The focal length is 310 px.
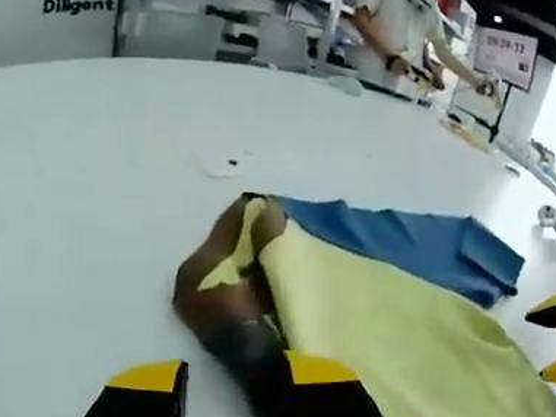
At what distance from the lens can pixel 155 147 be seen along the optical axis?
276 millimetres

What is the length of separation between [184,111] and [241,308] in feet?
1.049

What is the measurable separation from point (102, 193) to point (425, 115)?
1295mm

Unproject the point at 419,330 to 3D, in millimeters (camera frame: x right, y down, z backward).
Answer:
(95, 76, -175)

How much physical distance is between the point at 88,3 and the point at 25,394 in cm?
244.2

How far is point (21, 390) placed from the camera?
0.077 metres

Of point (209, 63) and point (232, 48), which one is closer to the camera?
point (209, 63)

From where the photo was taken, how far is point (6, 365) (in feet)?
0.267

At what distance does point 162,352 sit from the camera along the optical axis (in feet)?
0.398

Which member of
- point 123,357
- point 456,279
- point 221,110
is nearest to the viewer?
point 123,357

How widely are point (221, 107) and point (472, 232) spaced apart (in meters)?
0.379

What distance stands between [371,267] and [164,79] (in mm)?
492

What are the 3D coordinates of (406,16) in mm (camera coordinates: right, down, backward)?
(654, -897, -1178)

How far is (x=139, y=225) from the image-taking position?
0.185m

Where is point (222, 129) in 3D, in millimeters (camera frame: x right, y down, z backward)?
(-64, -96, -359)

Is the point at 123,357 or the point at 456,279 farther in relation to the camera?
the point at 456,279

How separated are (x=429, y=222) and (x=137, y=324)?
0.971 feet

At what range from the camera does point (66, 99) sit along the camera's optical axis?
1.100 feet

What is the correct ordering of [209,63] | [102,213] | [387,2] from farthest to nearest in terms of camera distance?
1. [387,2]
2. [209,63]
3. [102,213]

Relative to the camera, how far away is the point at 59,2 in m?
1.382

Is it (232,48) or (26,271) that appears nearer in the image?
(26,271)

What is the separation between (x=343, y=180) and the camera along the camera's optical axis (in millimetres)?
332

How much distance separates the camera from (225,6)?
7.170 ft
